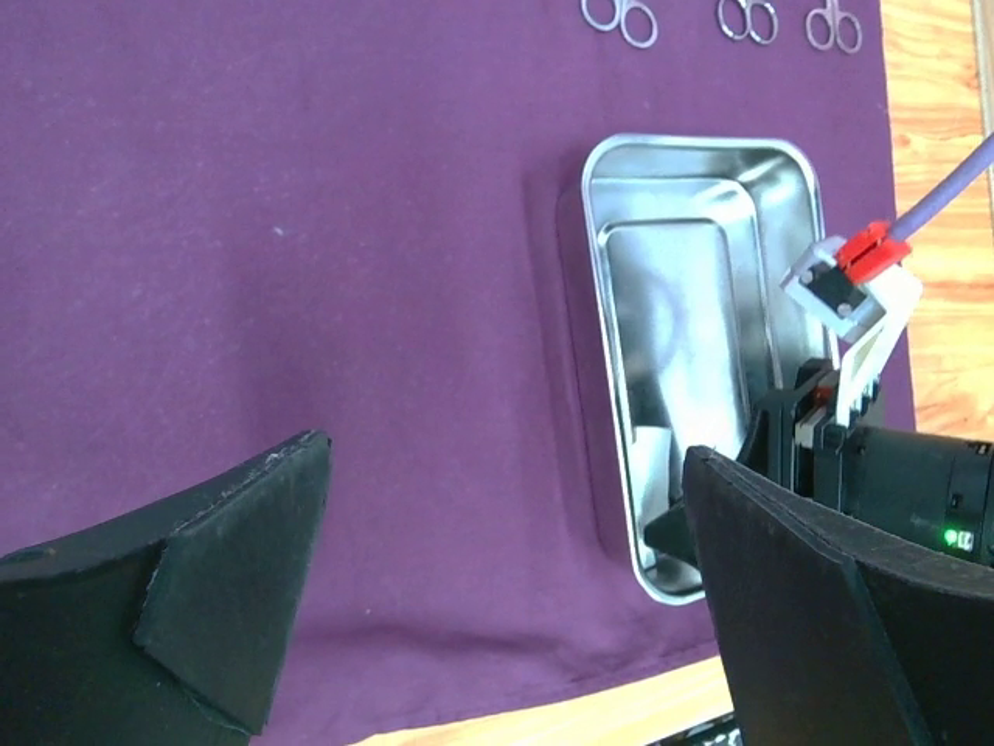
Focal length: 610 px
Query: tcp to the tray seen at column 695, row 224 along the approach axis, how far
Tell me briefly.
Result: 23.4cm ahead.
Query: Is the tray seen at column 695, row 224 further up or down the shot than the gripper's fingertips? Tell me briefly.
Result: In the shot, the tray seen at column 695, row 224 appears further up.
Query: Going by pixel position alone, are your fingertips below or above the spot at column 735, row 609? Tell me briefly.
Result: The fingertips appear above the spot at column 735, row 609 in the frame.
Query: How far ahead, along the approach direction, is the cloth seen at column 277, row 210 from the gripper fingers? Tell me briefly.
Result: Around 15.6cm forward.
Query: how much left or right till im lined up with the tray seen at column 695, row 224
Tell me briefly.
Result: 11.2cm right, roughly.
